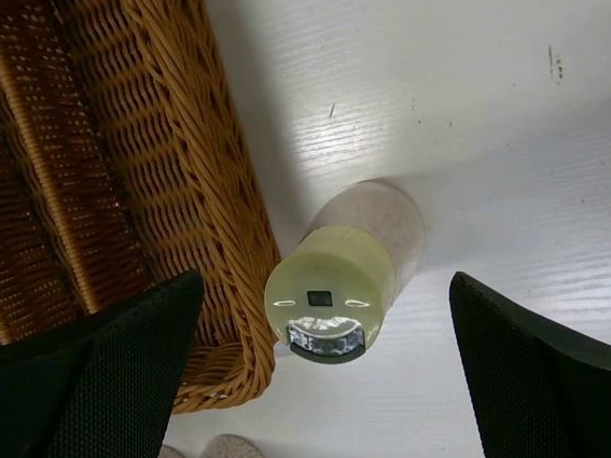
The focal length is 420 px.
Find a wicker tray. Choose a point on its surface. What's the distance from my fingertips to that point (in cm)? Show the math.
Where the fingertips would meet: pixel (324, 279), depth ≈ 14.9 cm
Wicker tray: pixel (106, 53), depth ≈ 26.3 cm
Ahead = object depth − fingertip depth = 26.3 − 14.9 = 11.4 cm
Right of the fingertips ≈ -14.2 cm
Down from the fingertips ≈ -12.7 cm
Distance = √(ahead² + right² + down²) = √(11.4² + (-14.2)² + (-12.7)²) = 22.2 cm
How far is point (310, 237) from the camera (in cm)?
16.9
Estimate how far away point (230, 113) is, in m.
0.247
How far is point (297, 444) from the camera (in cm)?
31.5
